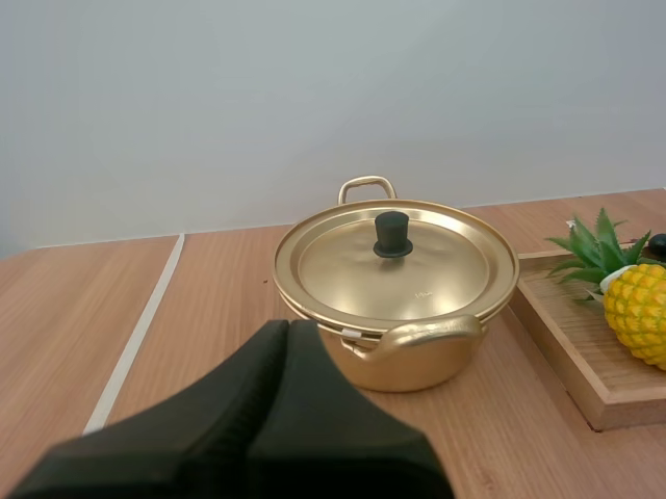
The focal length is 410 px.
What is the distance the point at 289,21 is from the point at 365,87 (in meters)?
0.098

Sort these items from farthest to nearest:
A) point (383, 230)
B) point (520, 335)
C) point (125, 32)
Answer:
point (125, 32)
point (520, 335)
point (383, 230)

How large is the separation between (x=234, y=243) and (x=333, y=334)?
270 mm

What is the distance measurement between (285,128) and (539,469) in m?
0.376

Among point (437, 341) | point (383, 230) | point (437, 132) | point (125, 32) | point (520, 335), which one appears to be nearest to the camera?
point (437, 341)

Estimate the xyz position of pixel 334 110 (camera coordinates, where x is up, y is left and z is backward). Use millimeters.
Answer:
(148, 6, -436)

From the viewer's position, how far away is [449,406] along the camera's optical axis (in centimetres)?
26.5

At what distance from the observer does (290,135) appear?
44.6cm

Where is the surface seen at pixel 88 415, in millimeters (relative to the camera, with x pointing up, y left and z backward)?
(-115, 172, -274)

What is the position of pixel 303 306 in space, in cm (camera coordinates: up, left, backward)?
(-3.5, 2.2, -24.5)

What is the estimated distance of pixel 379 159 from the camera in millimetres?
470

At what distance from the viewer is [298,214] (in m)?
0.499

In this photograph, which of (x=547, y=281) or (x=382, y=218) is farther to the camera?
(x=547, y=281)

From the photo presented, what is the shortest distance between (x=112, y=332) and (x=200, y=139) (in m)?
0.217

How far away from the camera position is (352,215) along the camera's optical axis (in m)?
0.348

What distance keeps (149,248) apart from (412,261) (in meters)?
0.335

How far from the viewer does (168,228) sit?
19.38 inches

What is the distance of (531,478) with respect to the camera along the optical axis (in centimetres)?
22.1

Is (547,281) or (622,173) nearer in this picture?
(547,281)

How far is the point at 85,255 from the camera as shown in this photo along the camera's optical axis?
0.467 m

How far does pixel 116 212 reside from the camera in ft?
1.555

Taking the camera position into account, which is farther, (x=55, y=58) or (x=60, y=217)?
(x=60, y=217)

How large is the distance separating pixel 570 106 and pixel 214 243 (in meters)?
0.437
